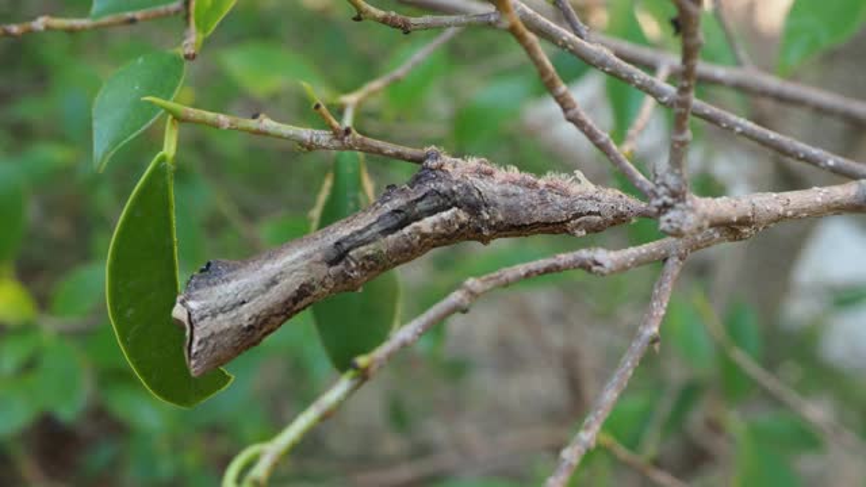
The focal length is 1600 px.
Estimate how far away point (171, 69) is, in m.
0.326
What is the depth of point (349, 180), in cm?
35.4
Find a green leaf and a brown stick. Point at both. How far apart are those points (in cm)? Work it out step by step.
Green leaf: pixel (152, 291), depth ≈ 29.8 cm
Brown stick: pixel (384, 246), depth ≈ 28.0 cm
Difference in the image plane ≈ 4.5 cm
Depth difference = 29.8 − 28.0 = 1.8 cm
Distance = √(difference in the image plane² + depth difference²) = √(4.5² + 1.8²) = 4.8 cm
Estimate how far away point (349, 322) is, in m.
0.354
